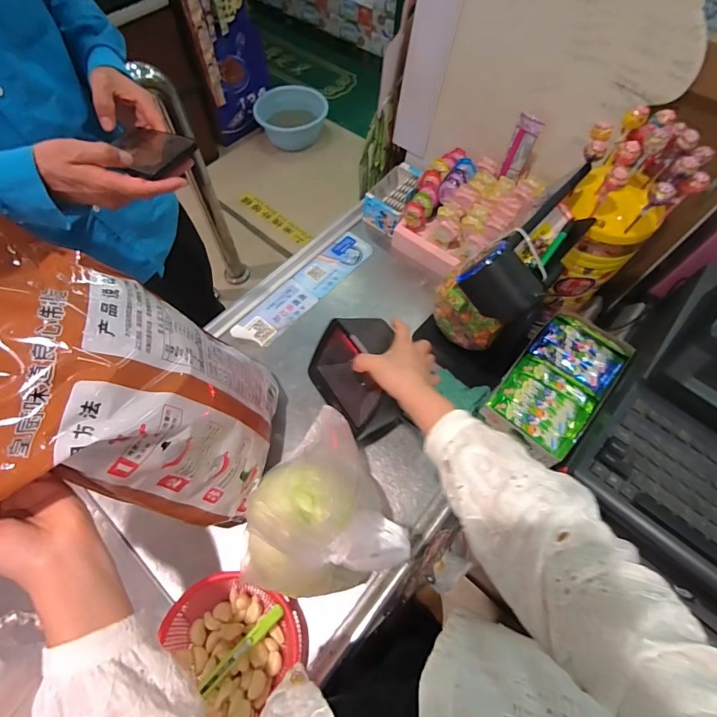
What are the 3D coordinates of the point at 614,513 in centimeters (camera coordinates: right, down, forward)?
(31.4, 19.0, 48.6)

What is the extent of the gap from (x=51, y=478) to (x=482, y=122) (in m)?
0.812

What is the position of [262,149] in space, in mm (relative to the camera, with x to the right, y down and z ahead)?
(-552, -1190, 2176)

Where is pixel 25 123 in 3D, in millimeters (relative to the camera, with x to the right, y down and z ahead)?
(-448, -316, 505)

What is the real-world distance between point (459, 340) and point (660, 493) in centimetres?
32.7

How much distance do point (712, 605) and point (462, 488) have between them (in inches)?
15.23

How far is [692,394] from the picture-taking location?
486mm

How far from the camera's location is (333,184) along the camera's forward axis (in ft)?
7.368

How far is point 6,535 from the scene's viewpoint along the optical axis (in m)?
0.303

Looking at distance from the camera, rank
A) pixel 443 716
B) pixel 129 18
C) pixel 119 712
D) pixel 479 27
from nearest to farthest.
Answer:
1. pixel 443 716
2. pixel 119 712
3. pixel 479 27
4. pixel 129 18

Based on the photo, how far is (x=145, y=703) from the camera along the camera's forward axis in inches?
11.40

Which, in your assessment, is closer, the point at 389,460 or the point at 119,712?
the point at 119,712

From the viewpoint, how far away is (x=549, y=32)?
564 millimetres

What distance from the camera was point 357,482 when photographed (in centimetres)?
47.1

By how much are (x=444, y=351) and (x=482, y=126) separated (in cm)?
41.1

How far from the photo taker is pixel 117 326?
360 millimetres

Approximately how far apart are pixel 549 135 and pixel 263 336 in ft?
1.950

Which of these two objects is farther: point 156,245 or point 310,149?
point 310,149

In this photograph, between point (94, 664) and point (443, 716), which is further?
point (94, 664)

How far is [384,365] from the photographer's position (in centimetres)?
48.0

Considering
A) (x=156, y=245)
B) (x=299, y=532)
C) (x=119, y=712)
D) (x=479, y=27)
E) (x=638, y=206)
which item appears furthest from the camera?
(x=156, y=245)

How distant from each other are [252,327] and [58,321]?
1.305 ft

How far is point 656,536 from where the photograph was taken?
46.8 centimetres
